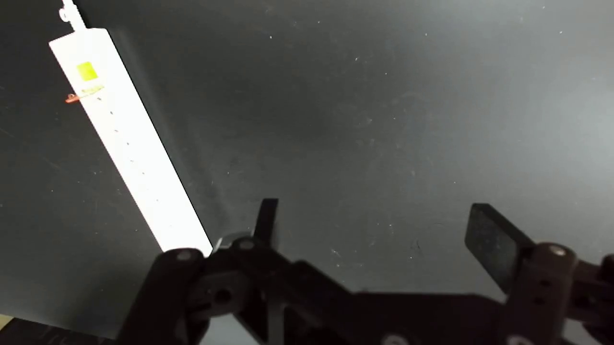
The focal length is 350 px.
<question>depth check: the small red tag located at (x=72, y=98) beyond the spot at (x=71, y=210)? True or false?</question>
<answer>false</answer>
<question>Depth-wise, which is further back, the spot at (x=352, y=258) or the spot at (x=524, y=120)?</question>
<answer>the spot at (x=352, y=258)</answer>
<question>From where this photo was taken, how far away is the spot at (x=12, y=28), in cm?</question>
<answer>42.8 cm</answer>
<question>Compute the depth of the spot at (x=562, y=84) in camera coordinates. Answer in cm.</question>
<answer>38.3 cm</answer>
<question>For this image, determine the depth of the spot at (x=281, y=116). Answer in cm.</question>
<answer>43.5 cm</answer>
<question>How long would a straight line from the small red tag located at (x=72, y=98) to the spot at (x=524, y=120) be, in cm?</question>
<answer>55.7 cm</answer>
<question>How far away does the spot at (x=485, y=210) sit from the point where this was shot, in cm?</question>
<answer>14.8 cm</answer>
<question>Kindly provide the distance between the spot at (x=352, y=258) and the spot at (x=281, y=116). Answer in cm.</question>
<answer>23.2 cm</answer>
